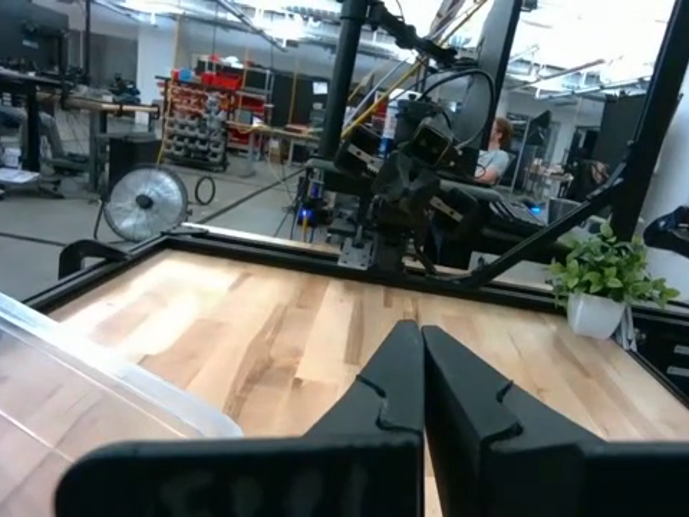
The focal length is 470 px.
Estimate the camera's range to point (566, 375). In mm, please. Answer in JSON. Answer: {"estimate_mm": 593}
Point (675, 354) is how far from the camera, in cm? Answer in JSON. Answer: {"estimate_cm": 79.9}
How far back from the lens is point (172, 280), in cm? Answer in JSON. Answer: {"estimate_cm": 73.3}
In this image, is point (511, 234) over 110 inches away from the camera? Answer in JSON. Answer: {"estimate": false}
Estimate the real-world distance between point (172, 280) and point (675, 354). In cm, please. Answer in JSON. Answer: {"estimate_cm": 88.3}
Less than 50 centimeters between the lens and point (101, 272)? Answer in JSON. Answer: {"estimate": false}
